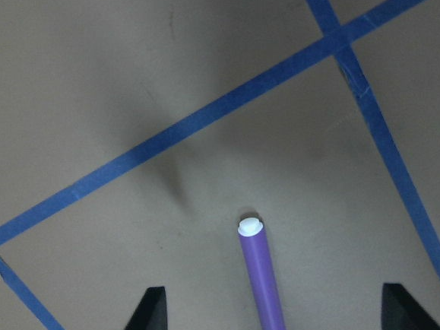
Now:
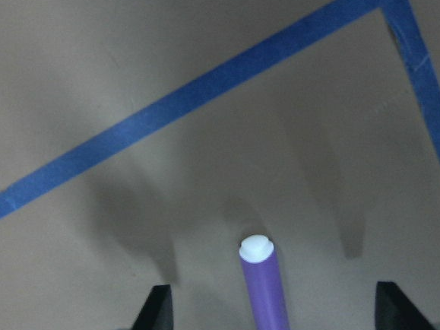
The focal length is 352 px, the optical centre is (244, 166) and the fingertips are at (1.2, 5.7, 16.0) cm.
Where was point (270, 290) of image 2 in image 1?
[261, 257]
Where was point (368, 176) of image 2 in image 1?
[332, 172]
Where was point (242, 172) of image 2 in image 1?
[239, 170]
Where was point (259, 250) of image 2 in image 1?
[252, 228]
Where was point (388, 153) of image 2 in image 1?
[345, 156]
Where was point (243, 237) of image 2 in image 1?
[241, 219]
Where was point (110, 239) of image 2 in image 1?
[145, 222]
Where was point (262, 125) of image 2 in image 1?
[252, 137]
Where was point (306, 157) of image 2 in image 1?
[285, 159]
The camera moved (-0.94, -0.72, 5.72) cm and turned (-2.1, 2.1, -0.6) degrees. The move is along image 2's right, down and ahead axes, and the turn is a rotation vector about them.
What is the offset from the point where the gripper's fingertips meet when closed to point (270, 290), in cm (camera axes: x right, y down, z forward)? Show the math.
In image 1: (261, 257)
Lens distortion: small
Corrected for the turn = (261, 257) rotated by (2.1, -2.1, 0.6) degrees = (247, 243)
Disparity in y = 243 - 290 = -47 px
Pixels from centre = 243 - 166 = 77 px
Depth = (focal length * move down - pixels from centre * move ahead) / disparity = (352 * (-0.72) - 77 * 5.72) / (-47) = (-253.44 - 440.44) / (-47) = -693.88 / (-47) = 14.8 cm
Right of the camera = (x - centre x) * depth / focal length = (270 - 244) * 14.8 / 352 = 1.1 cm
Down from the camera = (y - centre y) * depth / focal length = (290 - 166) * 14.8 / 352 = 5.2 cm
From the fingertips = (right, down, depth) - fingertips = (1.1, 5.2, 14.8) - (1.2, 5.7, 16.0) = (-0.1, -0.5, -1.2) cm
Would the fingertips close on that exact spot? yes
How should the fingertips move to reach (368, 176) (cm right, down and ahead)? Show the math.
In image 1: (332, 172)
Lens distortion: small
Corrected for the turn = (332, 172) rotated by (2.1, -2.1, 0.6) degrees = (318, 160)
Disparity in x = 318 - 368 = -50 px
Pixels from centre = 318 - 244 = 74 px
Depth = (focal length * move right - pixels from centre * move ahead) / disparity = (352 * (-0.94) - 74 * 5.72) / (-50) = (-330.88 - 423.28) / (-50) = -754.16 / (-50) = 15.1 cm
Right of the camera = (x - centre x) * depth / focal length = (368 - 244) * 15.1 / 352 = 5.3 cm
Down from the camera = (y - centre y) * depth / focal length = (176 - 166) * 15.1 / 352 = 0.4 cm
From the fingertips = (right, down, depth) - fingertips = (5.3, 0.4, 15.1) - (1.2, 5.7, 16.0) = (4.1, -5.3, -0.9) cm
Would the fingertips close on that exact spot? no
